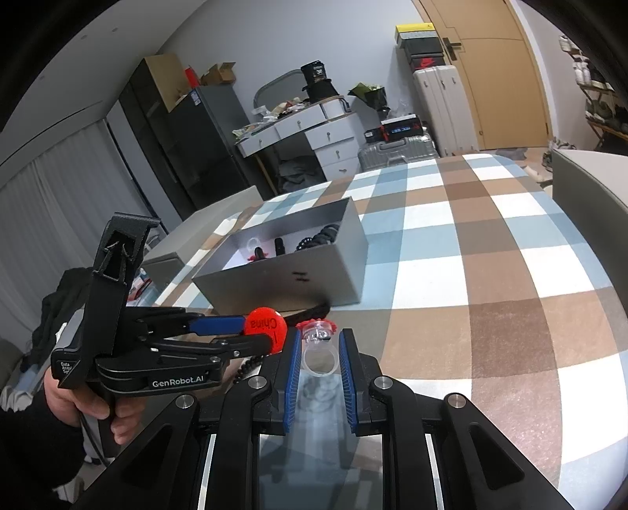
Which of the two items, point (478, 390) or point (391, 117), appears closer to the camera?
point (478, 390)

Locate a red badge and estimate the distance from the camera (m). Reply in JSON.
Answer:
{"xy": [266, 328], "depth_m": 0.200}

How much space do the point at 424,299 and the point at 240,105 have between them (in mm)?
2553

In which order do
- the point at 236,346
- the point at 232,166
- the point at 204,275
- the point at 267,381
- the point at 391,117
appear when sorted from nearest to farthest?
the point at 267,381
the point at 236,346
the point at 204,275
the point at 391,117
the point at 232,166

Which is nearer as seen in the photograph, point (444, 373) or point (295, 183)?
point (444, 373)

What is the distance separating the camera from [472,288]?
171 mm

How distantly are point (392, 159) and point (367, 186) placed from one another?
3.359 feet

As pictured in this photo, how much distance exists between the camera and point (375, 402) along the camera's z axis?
73 millimetres

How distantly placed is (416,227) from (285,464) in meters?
0.271

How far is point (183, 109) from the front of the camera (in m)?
1.567

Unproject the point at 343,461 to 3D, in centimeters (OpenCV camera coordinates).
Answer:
(1.3, 11.2, 11.1)

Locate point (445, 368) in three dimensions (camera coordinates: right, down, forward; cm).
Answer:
(8.0, 6.2, 13.3)

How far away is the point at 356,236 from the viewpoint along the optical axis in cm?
23.0

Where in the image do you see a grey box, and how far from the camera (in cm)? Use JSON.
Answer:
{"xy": [314, 271], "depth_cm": 20.4}

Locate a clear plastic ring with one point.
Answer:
(319,355)

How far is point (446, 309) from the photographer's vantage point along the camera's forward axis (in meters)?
0.169

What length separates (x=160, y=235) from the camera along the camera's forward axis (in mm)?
2861

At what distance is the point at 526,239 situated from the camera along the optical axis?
0.177 metres

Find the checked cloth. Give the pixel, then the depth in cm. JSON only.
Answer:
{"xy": [471, 275], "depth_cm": 18.2}

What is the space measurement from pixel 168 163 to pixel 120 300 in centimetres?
288.4

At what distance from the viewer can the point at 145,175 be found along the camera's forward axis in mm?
2302
